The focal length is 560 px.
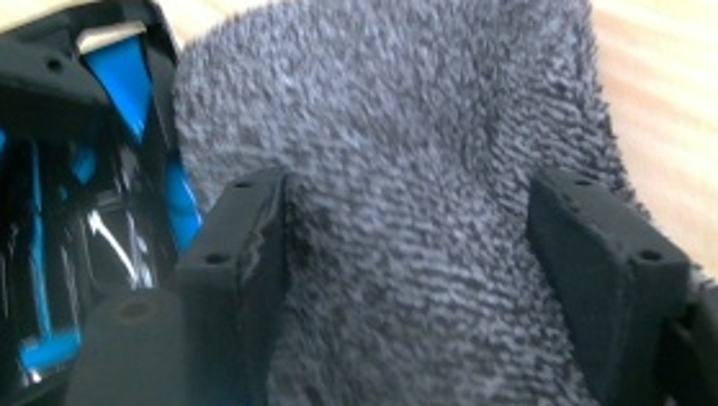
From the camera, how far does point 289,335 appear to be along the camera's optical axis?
9.1 cm

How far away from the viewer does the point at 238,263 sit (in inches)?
2.70

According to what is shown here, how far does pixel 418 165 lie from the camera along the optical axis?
0.325 feet

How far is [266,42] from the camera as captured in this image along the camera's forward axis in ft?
0.376

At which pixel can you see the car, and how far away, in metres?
(32, 242), 0.116 metres

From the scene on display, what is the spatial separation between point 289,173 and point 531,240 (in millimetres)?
43

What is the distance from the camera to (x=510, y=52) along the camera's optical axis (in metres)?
0.115

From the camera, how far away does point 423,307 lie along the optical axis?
85mm

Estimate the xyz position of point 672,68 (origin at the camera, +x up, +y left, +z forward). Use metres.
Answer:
(0.036, -0.084, 0.147)

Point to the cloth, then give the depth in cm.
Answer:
[418, 206], 9.4 cm

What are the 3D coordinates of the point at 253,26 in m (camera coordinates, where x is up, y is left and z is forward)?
(0.037, 0.022, 0.117)

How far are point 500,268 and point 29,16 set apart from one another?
0.185m

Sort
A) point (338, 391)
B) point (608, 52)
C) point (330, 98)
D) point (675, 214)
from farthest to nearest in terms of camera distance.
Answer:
point (608, 52)
point (675, 214)
point (330, 98)
point (338, 391)

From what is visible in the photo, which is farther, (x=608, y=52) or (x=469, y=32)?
(x=608, y=52)

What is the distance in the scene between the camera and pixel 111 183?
0.120 metres

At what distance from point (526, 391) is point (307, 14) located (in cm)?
8.6

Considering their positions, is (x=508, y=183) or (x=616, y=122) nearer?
(x=508, y=183)

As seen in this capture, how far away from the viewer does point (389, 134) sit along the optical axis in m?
0.103

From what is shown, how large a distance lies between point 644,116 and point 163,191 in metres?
0.118
